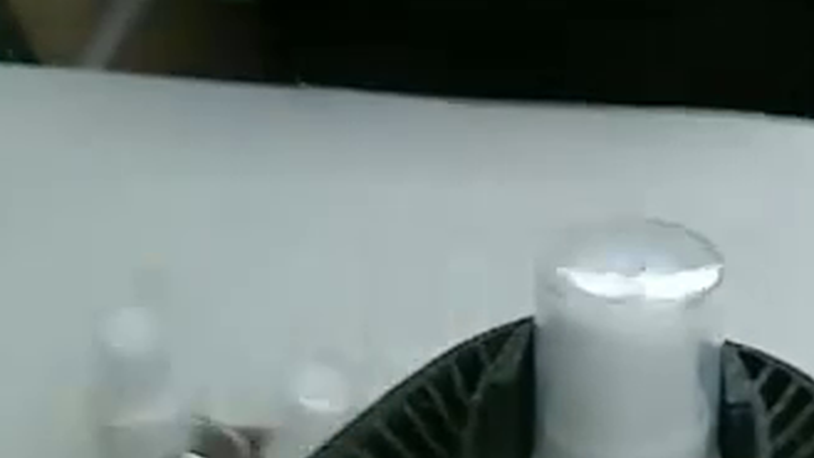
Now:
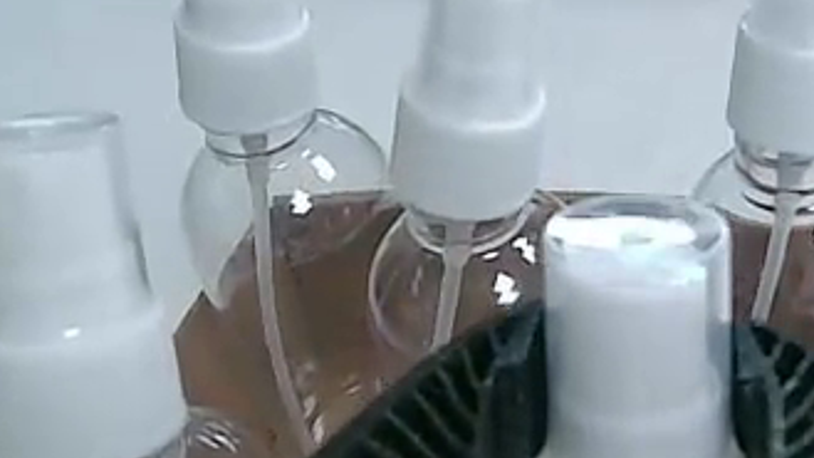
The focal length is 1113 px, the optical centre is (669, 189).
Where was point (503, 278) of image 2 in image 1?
out of view
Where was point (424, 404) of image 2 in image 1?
on the gripper
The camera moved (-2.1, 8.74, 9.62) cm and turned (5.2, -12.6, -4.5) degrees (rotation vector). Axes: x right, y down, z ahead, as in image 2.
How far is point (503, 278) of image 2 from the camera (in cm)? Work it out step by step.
Same point in image 1: out of view, so can't triangulate
Estimated depth ~ 18.3 cm
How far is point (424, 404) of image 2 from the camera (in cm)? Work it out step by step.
Same point in image 1: it moves with the camera, so can't triangulate
Estimated depth ~ 11.1 cm
